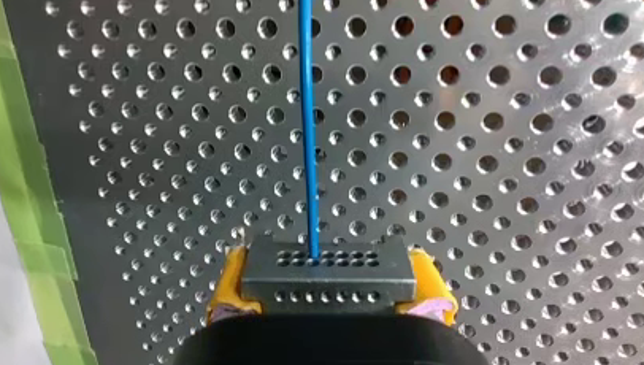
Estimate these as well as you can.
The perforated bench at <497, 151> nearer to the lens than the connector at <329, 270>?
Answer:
No.
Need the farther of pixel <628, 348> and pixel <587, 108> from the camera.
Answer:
Pixel <628, 348>.
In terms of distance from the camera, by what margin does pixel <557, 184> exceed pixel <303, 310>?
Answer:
4.2 inches.
